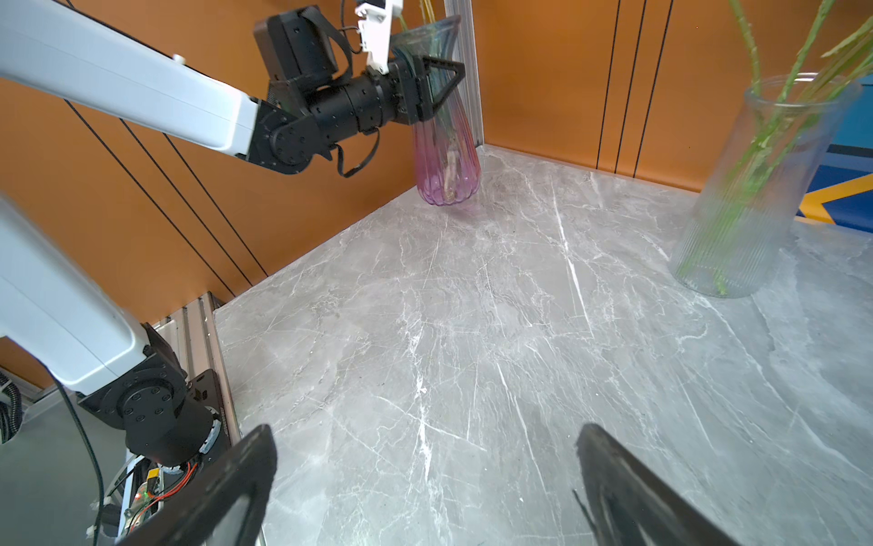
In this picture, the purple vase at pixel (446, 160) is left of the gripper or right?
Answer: The purple vase at pixel (446, 160)? right.
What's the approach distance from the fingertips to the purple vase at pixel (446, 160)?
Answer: Still 40.5 centimetres.
